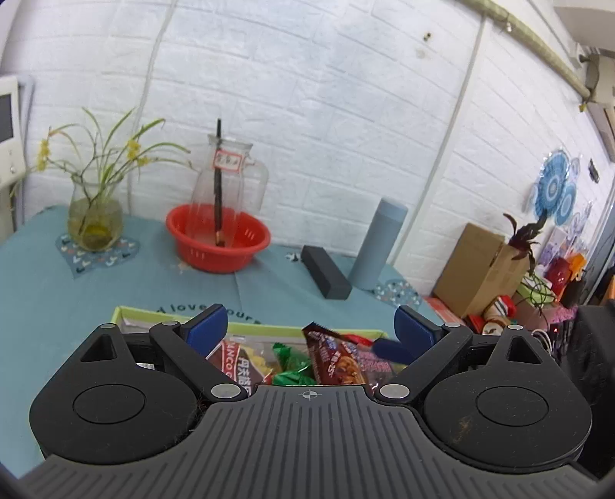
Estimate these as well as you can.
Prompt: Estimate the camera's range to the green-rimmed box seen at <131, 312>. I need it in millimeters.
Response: It's about 213 mm away.

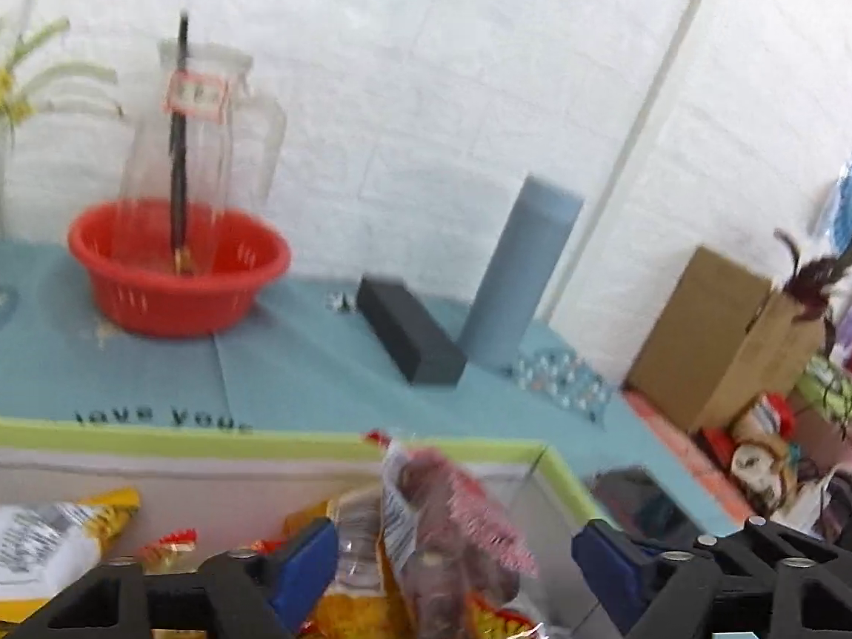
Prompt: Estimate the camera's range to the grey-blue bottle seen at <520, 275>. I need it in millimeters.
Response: It's about 502 mm away.

